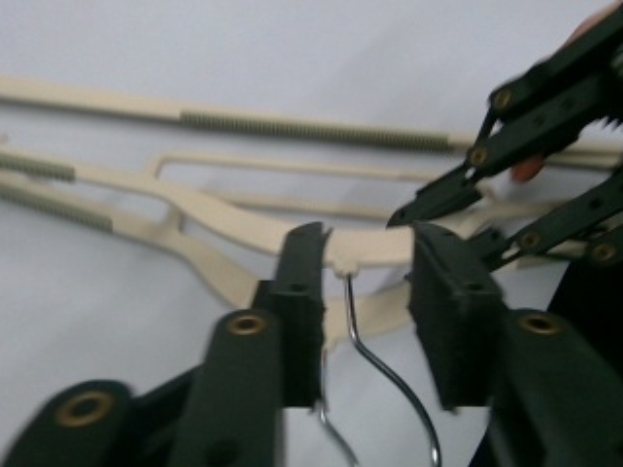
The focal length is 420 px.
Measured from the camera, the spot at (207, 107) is 9.3 inches away.
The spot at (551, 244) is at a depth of 5.7 inches.
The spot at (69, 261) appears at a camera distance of 7.4 inches.
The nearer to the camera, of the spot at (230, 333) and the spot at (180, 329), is the spot at (230, 333).
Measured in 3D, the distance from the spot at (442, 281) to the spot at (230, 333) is 1.6 inches.
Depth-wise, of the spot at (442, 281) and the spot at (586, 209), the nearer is the spot at (442, 281).
